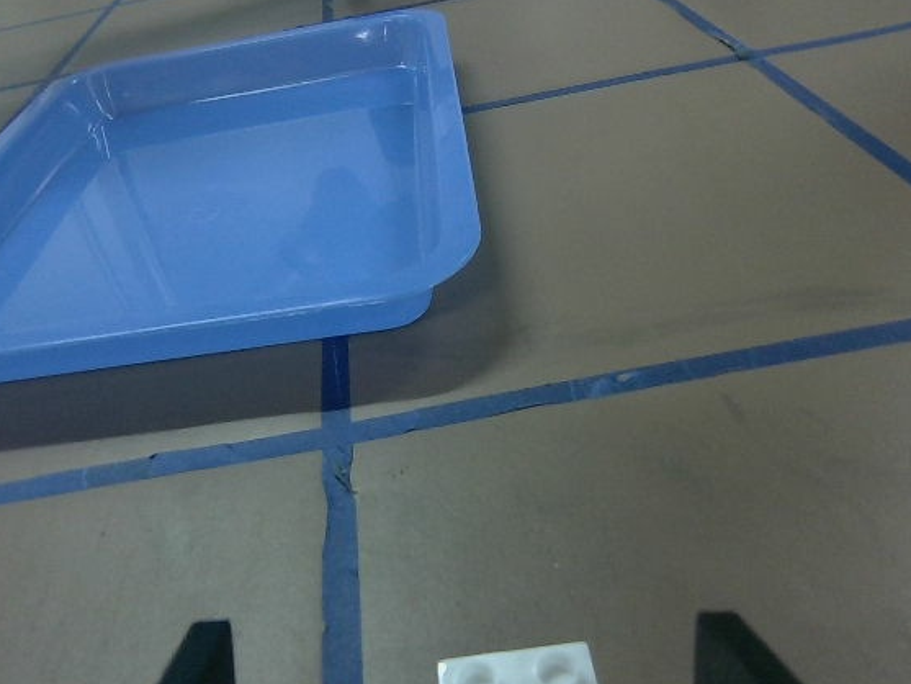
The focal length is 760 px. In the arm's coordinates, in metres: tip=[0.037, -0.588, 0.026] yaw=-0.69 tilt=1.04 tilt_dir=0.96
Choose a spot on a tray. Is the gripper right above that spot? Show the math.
Tray: at (264, 190)
Going straight down, the gripper lands at: (461, 646)
Error right in the picture ≈ -0.087 m
Error up in the picture ≈ 0.280 m
Picture right, in the arm's axes = (cos(yaw), sin(yaw)) = (cos(-0.69), sin(-0.69)) = (0.771, -0.637)
Picture up, in the arm's axes = (-sin(yaw), cos(yaw)) = (0.637, 0.771)
Move = error right × picture right + error up × picture up = -0.087 × (0.771, -0.637) + 0.280 × (0.637, 0.771) = (0.111, 0.271) m
Goal = tip + move = (0.037, -0.588) + (0.111, 0.271) = (0.148, -0.317) m
Distance to move = √(0.111² + 0.271²) = 0.293 m
Lined up (within 0.02 m)? 0.293 ≥ 0.02, so no
